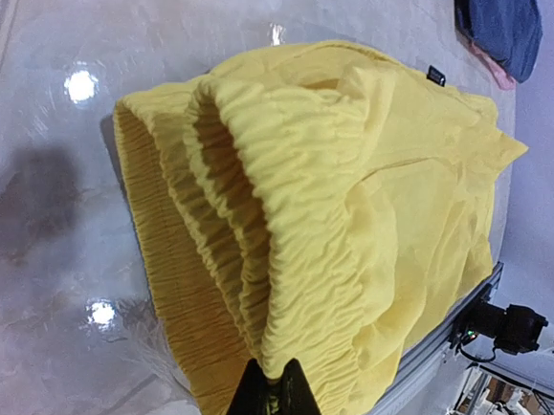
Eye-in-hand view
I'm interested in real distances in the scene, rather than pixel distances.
Give me the direct distance from pixel (480, 51) to pixel (462, 48).
The actual distance between pixel (480, 51) and pixel (462, 48) is close to 4.6 cm.
How far is pixel (285, 10) from me, looking through this camera?
The range from the camera to pixel (285, 10) is 17.4 cm.
What's the as-the-crow-flies distance from pixel (116, 141) to pixel (26, 183)?
The Euclidean distance from pixel (116, 141) to pixel (26, 183) measures 4.6 cm.
